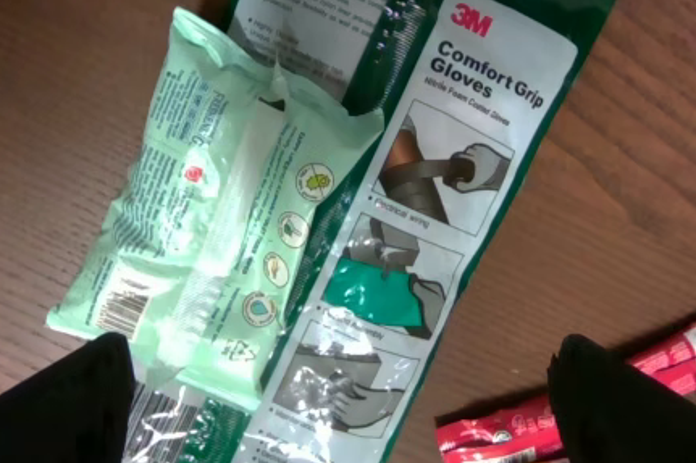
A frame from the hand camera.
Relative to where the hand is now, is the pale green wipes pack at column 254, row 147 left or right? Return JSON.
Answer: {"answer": "left"}
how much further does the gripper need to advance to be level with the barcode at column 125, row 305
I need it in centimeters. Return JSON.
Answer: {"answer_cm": 7.5}
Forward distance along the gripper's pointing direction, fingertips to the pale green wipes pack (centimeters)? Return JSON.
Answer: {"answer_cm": 9.1}
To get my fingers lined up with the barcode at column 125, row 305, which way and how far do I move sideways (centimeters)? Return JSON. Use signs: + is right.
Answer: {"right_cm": -7.5}
